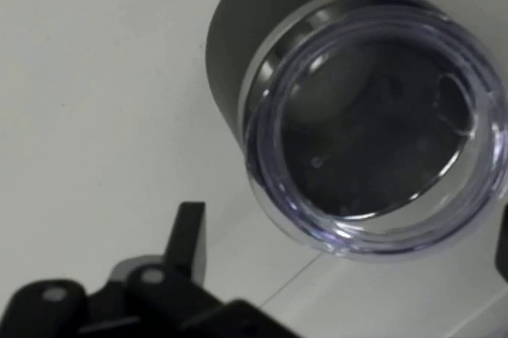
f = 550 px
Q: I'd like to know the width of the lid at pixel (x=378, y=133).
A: 0.08 meters
